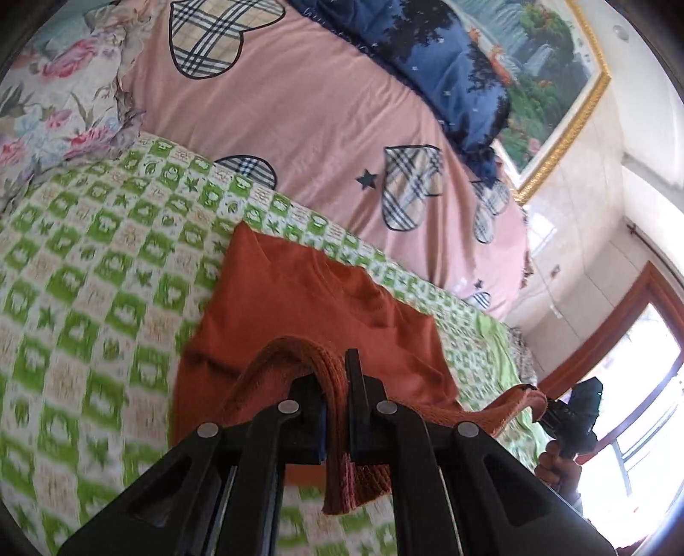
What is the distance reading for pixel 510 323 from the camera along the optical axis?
1511mm

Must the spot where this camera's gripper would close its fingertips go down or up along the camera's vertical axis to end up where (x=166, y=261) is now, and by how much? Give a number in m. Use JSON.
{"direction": "up", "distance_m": 0.067}

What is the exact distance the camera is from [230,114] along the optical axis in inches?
13.51

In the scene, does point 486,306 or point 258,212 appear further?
point 486,306

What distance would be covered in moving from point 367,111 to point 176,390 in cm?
48.0

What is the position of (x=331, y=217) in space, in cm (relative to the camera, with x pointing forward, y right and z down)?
(52.0, -1.1, -14.0)

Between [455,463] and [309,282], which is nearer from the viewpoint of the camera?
[455,463]

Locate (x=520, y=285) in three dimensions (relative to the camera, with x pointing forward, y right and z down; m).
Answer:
(0.943, 0.798, -0.011)

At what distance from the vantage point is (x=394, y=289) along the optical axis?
59.0 cm

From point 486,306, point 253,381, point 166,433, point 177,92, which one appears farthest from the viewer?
point 486,306

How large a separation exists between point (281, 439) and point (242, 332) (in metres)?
0.221

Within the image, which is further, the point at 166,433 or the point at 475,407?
the point at 475,407

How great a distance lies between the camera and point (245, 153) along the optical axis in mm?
401

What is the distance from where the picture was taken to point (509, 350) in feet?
2.838

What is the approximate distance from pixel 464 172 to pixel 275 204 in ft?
1.501

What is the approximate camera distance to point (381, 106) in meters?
0.378

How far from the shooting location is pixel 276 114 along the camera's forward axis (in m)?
0.360

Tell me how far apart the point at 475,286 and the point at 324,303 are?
62.5 cm

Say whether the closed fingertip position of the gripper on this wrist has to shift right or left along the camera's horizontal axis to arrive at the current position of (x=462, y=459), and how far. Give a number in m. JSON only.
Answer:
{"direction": "right", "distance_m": 0.034}

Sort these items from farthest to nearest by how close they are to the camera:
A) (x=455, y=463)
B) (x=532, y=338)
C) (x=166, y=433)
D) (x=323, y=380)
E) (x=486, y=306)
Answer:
(x=532, y=338)
(x=486, y=306)
(x=166, y=433)
(x=323, y=380)
(x=455, y=463)

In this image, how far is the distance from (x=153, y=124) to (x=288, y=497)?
56.7 centimetres

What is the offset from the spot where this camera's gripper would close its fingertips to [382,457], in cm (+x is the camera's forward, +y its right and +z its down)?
(-6.5, 1.4, 1.5)

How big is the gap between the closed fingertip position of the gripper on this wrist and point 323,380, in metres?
0.038

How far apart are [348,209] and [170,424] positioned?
0.471 m

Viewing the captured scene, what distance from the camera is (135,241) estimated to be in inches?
9.80

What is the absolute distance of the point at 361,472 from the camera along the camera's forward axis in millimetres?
96

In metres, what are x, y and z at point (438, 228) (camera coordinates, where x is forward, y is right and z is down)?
(0.588, 0.245, -0.142)
